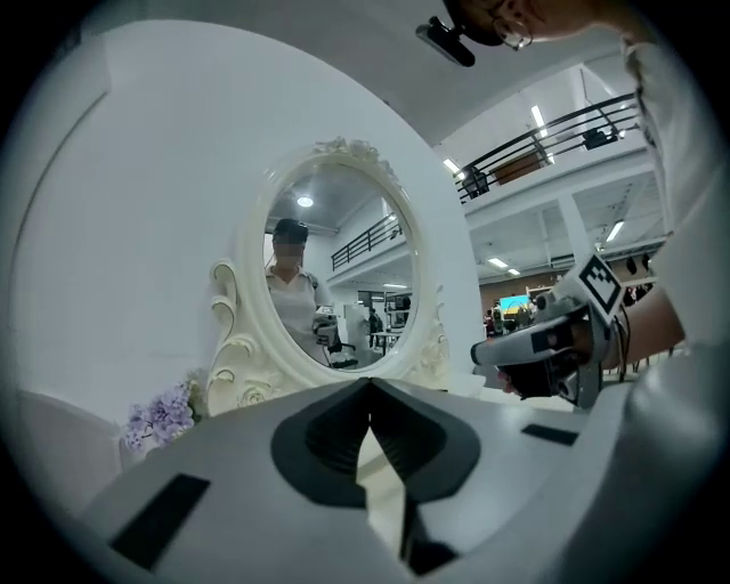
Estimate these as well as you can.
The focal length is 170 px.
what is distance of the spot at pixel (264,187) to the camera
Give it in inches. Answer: Close to 11.7in.
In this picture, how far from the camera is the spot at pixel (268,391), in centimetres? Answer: Maybe 24.8cm.
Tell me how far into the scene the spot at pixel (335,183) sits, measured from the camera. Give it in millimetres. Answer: The camera is 436mm from the spot at pixel (335,183).
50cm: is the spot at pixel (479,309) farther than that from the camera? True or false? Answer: true
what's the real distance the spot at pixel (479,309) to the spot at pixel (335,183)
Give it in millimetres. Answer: My estimate is 933mm.
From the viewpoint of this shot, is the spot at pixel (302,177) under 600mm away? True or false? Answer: true
